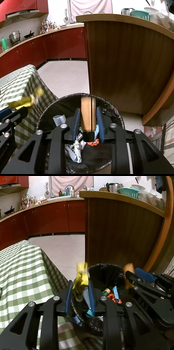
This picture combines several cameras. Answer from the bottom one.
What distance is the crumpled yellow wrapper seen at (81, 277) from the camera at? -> Roughly 127 millimeters from the viewpoint.
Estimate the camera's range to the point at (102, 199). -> Estimated at 331 millimeters.
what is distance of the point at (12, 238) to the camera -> I'd say 1049 millimeters.
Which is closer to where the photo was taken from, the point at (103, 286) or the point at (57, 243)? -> The nearer one is the point at (103, 286).
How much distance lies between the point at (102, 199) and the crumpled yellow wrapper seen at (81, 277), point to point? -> About 419 millimeters apart.
